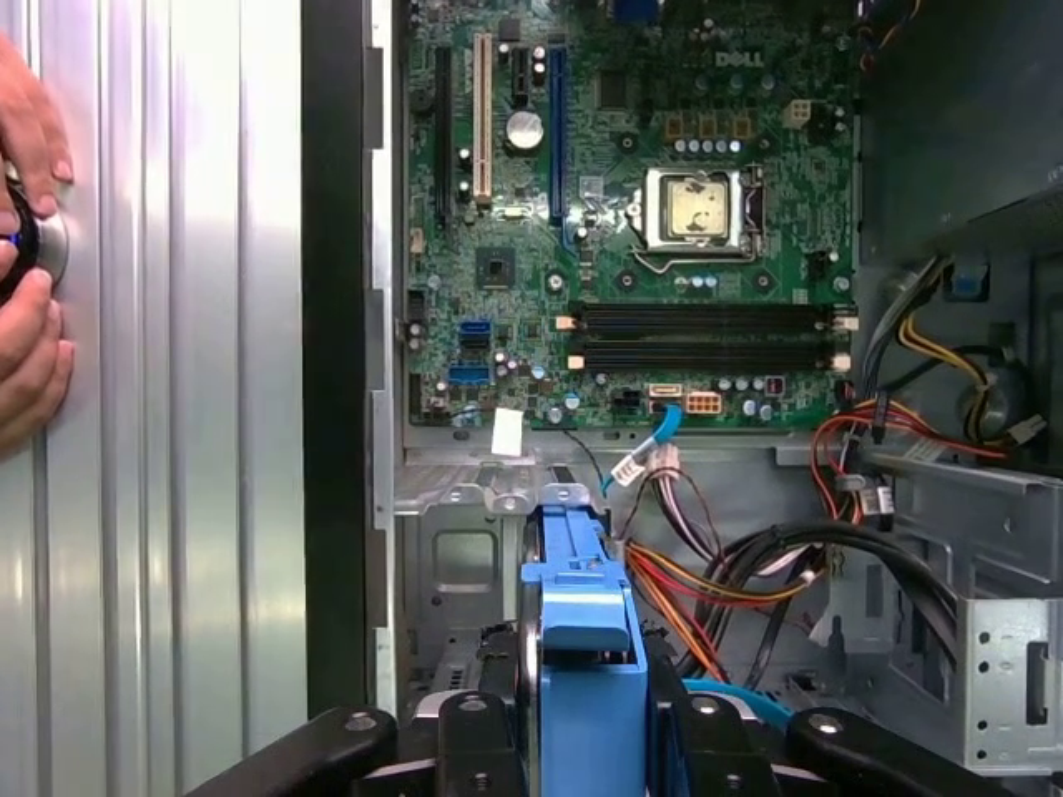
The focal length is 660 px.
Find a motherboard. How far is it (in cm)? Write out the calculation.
Position in the image: (628, 166)
Endpoints: (410, 212), (853, 215)
Span in the image = sqrt((853 - 410)**2 + (215 - 212)**2) = 443 px
Actual span ~ 24.6 cm
Distance from the camera = focal length * actual span / span in the image = 660 * 24.6 / 443 = 36.7 cm
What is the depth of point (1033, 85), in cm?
24.4
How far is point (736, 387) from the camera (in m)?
0.355
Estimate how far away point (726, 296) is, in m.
0.363
